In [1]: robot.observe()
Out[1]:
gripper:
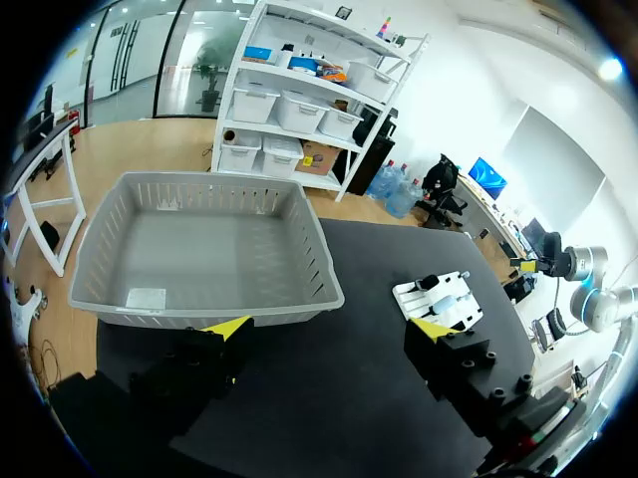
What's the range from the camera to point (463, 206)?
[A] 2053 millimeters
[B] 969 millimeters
A
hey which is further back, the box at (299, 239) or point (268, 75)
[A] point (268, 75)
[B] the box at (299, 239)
A
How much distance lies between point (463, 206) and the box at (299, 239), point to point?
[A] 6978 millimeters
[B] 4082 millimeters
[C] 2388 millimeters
C
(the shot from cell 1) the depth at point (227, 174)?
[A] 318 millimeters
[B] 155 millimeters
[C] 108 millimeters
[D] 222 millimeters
A
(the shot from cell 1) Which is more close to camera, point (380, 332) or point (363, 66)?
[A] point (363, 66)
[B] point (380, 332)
B
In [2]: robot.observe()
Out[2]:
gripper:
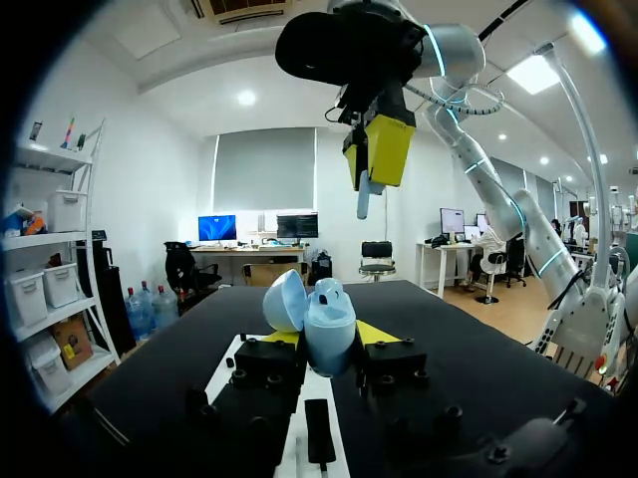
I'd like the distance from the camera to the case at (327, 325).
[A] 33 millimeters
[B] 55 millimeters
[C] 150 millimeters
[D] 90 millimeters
D
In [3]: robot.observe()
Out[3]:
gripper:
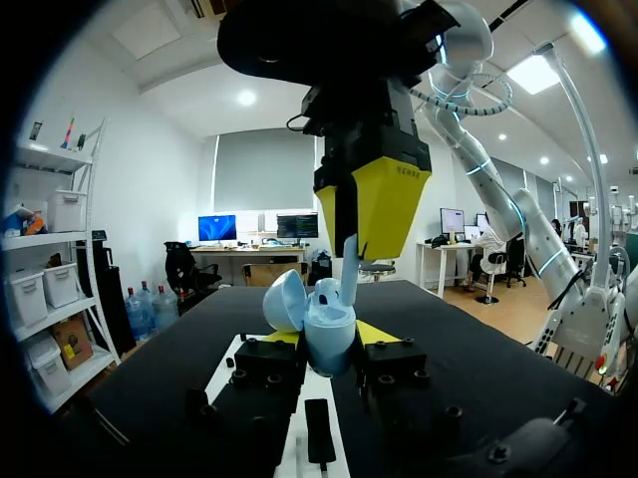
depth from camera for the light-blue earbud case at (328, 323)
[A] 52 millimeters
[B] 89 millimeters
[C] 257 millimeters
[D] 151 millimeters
B
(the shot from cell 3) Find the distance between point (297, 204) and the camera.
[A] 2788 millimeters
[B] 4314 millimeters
A
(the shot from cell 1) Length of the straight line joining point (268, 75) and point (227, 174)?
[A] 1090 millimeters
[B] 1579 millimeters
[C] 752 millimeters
B
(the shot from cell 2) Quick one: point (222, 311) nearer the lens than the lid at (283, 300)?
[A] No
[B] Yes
A
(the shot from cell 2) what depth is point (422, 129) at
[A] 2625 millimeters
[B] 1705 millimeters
A
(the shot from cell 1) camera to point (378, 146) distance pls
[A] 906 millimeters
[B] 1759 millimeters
B
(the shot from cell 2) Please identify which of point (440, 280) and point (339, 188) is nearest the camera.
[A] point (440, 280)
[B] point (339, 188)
A
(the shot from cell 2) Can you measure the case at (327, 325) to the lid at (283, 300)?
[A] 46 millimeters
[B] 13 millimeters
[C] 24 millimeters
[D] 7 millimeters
C
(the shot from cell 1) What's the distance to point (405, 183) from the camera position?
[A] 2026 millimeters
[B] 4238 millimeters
A
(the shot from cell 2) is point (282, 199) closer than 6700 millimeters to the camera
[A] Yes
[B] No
A
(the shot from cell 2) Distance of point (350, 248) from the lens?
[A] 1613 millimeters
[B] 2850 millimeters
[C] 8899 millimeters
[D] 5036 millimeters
B
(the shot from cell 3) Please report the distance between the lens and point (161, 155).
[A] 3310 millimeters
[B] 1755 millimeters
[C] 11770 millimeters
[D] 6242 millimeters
B
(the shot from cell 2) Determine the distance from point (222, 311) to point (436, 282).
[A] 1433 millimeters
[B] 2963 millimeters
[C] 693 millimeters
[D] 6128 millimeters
B
